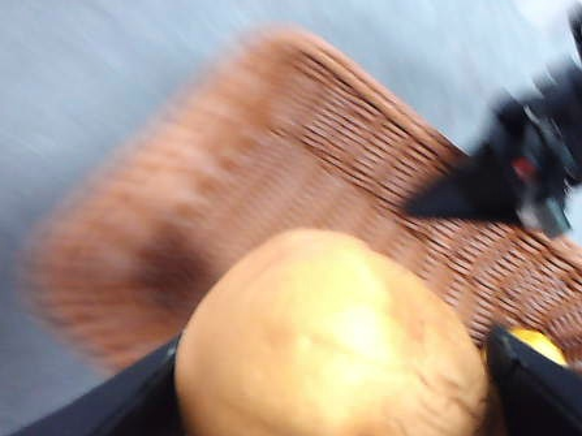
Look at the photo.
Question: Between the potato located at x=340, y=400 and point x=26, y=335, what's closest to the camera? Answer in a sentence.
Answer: The nearer to the camera, of the potato located at x=340, y=400 and point x=26, y=335, is the potato located at x=340, y=400.

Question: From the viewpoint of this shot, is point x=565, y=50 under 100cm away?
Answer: Yes.

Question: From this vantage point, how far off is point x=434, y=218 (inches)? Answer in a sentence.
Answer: The range from the camera to point x=434, y=218 is 13.0in.

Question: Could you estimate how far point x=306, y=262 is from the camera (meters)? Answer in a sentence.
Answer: Point x=306, y=262 appears at a camera distance of 0.105m.

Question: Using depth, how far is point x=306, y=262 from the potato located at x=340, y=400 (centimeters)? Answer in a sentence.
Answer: distance from point x=306, y=262 to the potato located at x=340, y=400 is roughly 2.6cm

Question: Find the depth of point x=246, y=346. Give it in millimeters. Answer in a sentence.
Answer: From the lens, point x=246, y=346 is about 96mm away.

